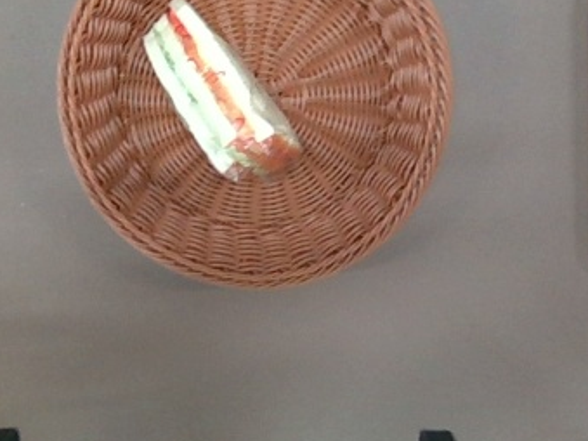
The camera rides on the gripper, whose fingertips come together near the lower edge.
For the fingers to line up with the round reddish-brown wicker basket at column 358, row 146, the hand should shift 82 mm to the right.
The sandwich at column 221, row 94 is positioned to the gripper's left.
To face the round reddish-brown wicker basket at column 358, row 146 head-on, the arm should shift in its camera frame up.
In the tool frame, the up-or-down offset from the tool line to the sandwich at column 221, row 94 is 90 mm up.
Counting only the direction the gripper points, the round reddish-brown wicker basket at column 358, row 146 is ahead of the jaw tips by 402 mm.
